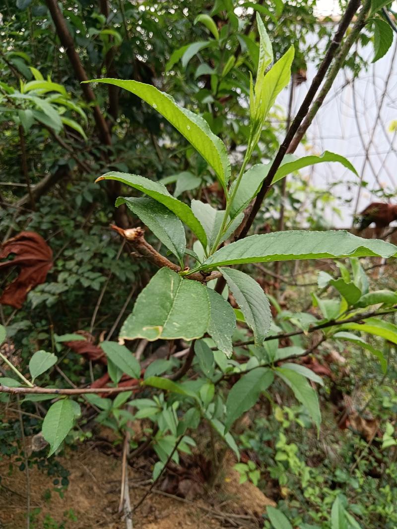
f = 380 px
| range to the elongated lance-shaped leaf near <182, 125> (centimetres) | 20.9 |
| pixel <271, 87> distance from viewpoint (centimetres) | 21.1 |
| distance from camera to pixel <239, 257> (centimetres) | 19.2 |
